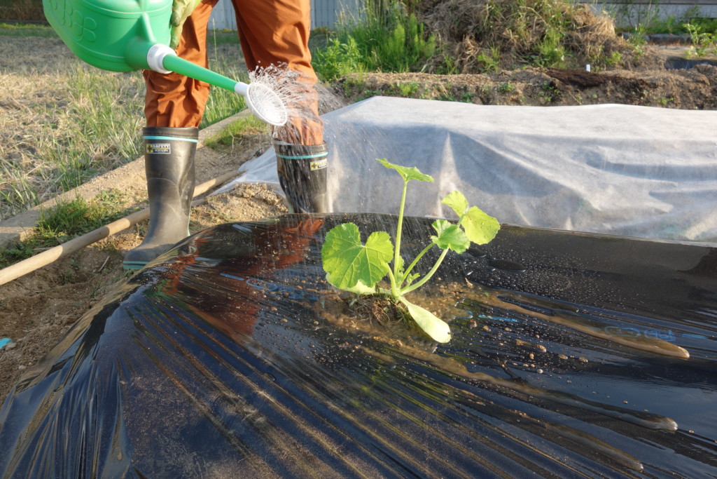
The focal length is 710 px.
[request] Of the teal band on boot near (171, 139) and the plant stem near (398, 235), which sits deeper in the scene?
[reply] the teal band on boot
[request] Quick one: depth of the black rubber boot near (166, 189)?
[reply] approx. 1.77 meters
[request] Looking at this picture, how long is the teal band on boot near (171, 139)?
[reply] approx. 0.14 meters
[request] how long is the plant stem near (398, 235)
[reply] approx. 0.21 meters
